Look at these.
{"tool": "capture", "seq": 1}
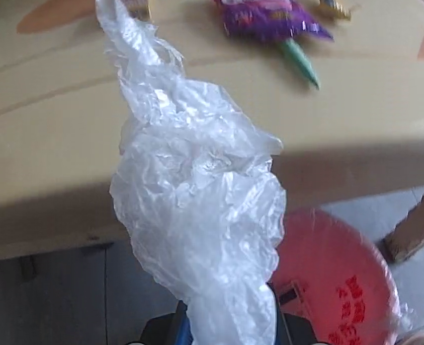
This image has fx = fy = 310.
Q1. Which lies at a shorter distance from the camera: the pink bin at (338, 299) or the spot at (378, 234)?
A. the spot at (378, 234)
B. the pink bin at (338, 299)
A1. B. the pink bin at (338, 299)

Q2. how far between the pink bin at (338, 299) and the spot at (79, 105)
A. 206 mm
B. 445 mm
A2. B. 445 mm

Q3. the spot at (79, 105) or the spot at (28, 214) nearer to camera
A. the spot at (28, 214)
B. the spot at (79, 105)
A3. A. the spot at (28, 214)

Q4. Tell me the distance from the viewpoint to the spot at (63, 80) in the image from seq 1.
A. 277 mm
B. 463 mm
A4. A. 277 mm

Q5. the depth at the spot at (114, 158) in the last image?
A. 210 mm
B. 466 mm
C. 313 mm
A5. A. 210 mm

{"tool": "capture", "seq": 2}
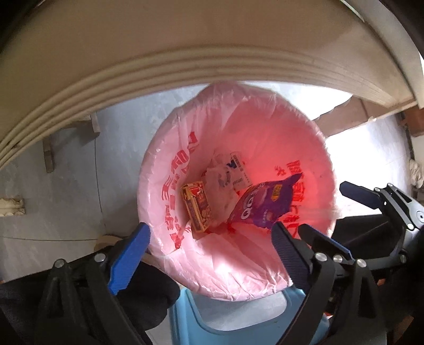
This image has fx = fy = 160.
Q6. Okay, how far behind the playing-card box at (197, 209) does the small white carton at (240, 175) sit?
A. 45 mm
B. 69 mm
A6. B. 69 mm

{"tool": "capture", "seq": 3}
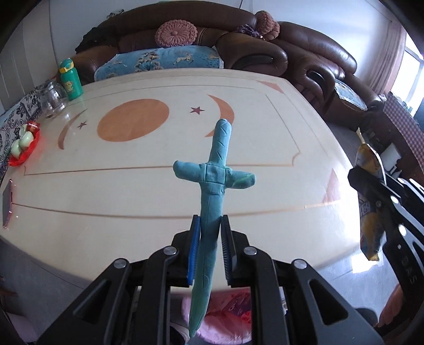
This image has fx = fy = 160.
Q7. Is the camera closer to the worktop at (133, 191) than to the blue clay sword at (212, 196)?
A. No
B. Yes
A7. A. No

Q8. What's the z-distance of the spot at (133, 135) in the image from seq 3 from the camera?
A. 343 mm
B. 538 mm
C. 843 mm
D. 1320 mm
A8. A. 343 mm

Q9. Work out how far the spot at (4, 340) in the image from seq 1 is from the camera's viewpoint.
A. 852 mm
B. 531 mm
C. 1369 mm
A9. B. 531 mm

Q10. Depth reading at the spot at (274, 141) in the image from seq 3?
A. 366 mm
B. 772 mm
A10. A. 366 mm

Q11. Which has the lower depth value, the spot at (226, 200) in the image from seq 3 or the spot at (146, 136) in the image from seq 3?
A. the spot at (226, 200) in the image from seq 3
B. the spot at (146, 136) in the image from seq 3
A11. A. the spot at (226, 200) in the image from seq 3

